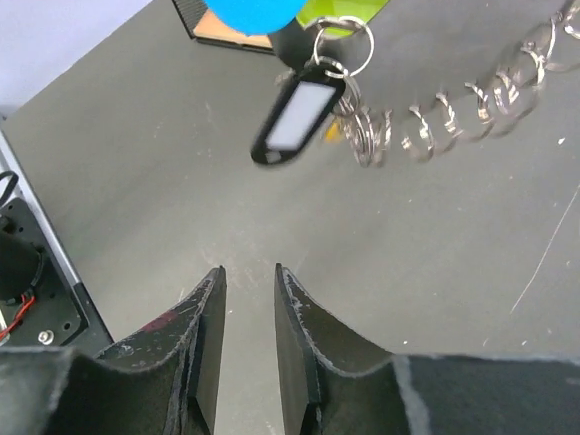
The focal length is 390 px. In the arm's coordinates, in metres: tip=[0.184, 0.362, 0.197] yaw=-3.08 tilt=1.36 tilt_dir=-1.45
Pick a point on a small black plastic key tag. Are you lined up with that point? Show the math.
Small black plastic key tag: at (310, 94)
Where the gripper would land if lowered straight down: (316, 352)
Offset right in the image ≈ 0.032 m
Offset up in the image ≈ 0.045 m
Image right, in the arm's axes = (cos(yaw), sin(yaw)) = (cos(-3.08), sin(-3.08)) = (-0.998, -0.062)
Image up, in the arm's axes = (-sin(yaw), cos(yaw)) = (0.062, -0.998)
Move = offset right * image right + offset up * image up = 0.032 * (-0.998, -0.062) + 0.045 * (0.062, -0.998) = (-0.029, -0.047) m
New position = tip + move = (0.184, 0.362) + (-0.029, -0.047) = (0.155, 0.315) m
Length of the move = sqrt((-0.029)^2 + (-0.047)^2) = 0.055 m
Lined up (within 0.02 m)? 0.055 >= 0.02, so no
